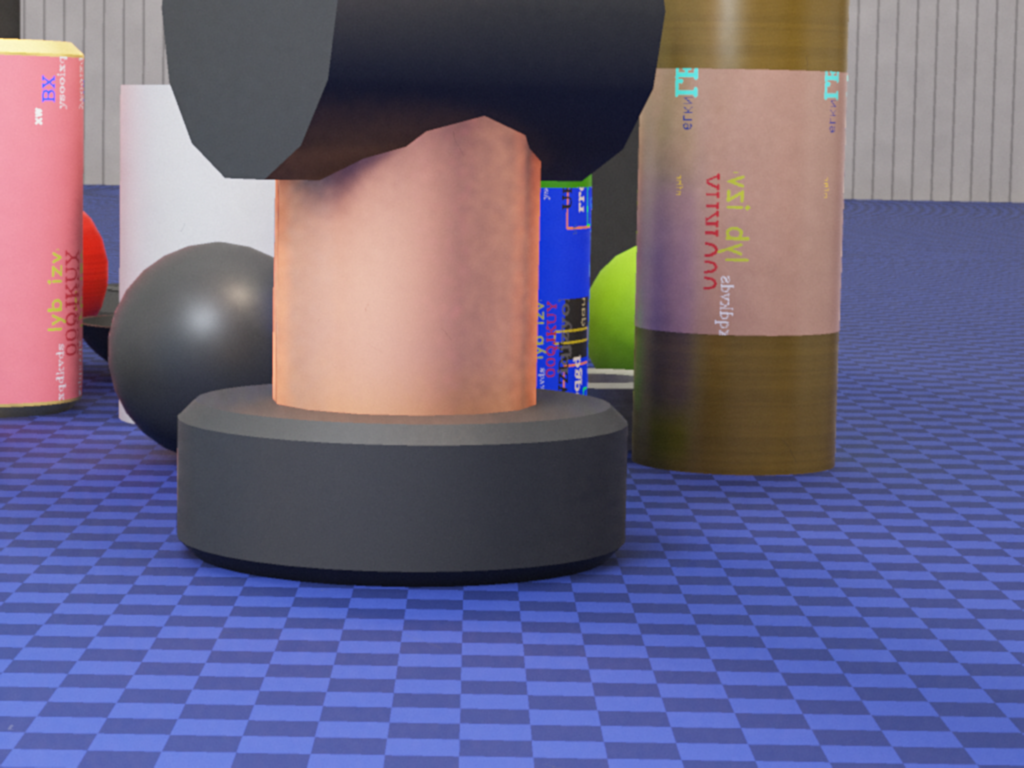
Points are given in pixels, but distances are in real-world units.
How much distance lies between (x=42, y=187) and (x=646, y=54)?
1.076 feet

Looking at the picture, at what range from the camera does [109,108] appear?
368.6cm

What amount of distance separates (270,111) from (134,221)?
11.53 inches

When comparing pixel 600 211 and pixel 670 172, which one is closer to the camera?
pixel 670 172

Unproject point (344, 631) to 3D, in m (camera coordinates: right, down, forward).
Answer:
(-0.033, 0.048, 0.532)

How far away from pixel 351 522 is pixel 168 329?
19.3 centimetres

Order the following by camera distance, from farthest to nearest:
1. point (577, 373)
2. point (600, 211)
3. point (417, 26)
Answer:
point (600, 211) > point (577, 373) > point (417, 26)

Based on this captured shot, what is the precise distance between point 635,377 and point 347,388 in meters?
0.22

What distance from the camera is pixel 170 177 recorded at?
859mm

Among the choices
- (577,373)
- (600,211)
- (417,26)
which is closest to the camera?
(417,26)

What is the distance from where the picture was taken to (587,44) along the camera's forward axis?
0.60 m

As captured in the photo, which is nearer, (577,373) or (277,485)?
(277,485)

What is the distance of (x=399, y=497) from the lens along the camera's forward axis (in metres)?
0.58

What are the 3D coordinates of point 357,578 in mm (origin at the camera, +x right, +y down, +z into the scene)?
(-33, 41, 582)

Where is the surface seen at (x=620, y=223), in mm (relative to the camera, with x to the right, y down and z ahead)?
(51, -75, 1283)

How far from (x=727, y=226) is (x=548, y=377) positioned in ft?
0.23

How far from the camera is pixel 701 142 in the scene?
773mm

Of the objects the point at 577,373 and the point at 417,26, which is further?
the point at 577,373

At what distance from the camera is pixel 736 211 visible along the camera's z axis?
0.77m

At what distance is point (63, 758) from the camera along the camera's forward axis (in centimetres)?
42.3

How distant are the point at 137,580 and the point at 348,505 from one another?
1.92 inches

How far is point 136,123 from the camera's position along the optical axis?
868 mm

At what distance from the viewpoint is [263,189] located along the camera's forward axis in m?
0.86
